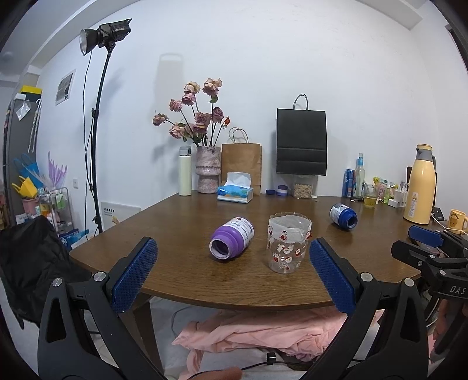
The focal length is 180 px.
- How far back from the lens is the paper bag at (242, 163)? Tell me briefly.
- Depth: 91.2 cm.
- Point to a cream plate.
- I don't see a cream plate.
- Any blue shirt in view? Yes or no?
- no
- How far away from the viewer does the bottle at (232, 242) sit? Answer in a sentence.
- The camera is 30.0 cm from the bottle at (232, 242).
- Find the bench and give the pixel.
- (181, 222)
